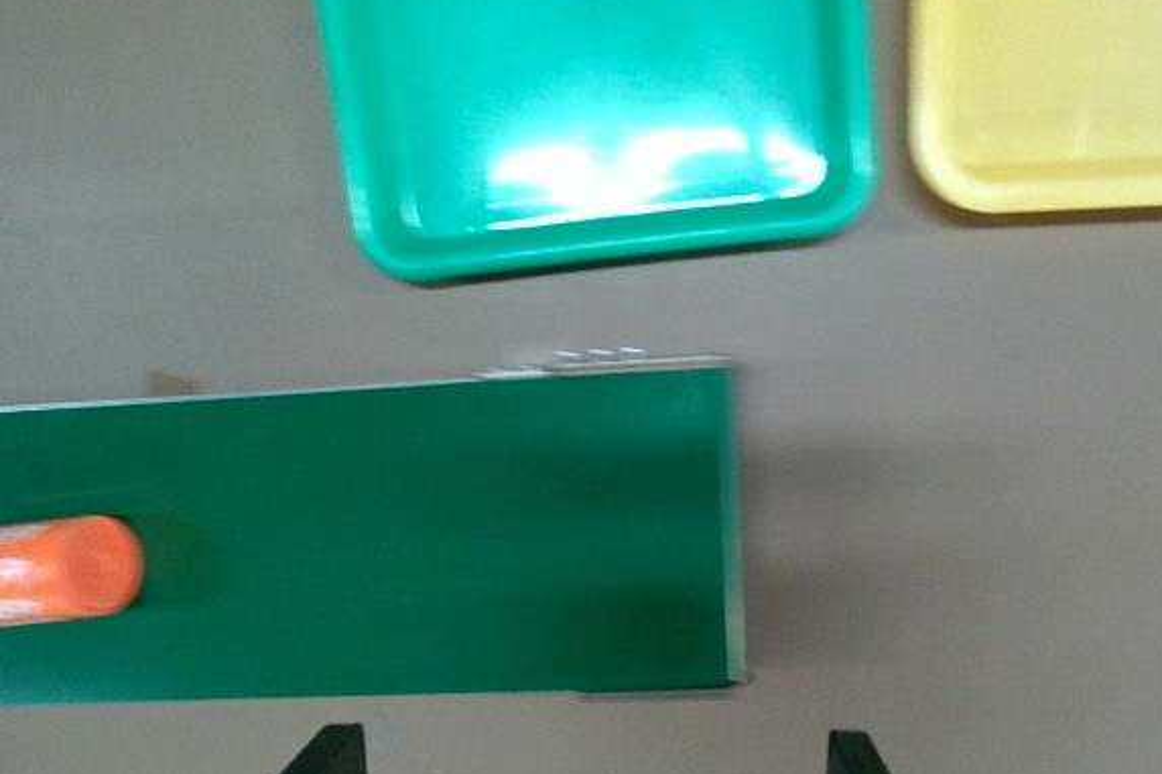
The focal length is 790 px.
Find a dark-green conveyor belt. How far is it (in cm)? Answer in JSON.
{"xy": [409, 525], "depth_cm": 36.3}
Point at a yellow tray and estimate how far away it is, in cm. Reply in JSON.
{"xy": [1108, 96], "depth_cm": 37.3}
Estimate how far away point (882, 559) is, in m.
0.426
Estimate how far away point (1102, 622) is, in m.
0.426
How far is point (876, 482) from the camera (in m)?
0.418
